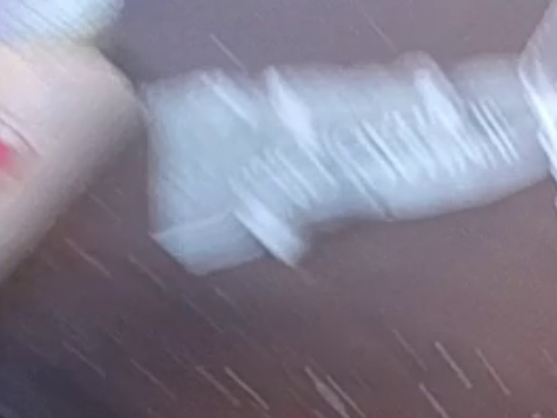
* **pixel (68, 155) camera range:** 60 centimetres
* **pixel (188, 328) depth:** 45 centimetres
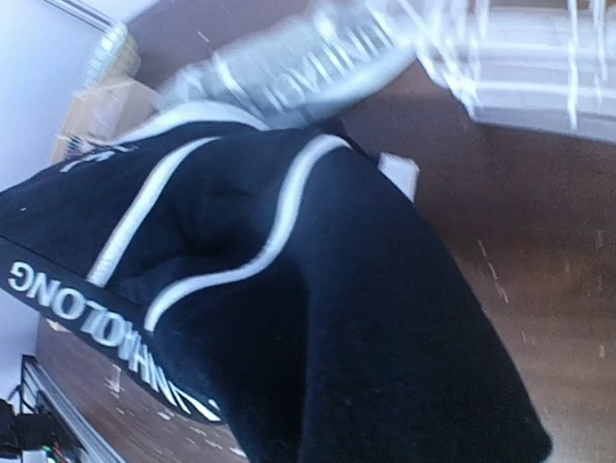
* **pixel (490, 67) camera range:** 22 centimetres
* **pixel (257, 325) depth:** 12 centimetres
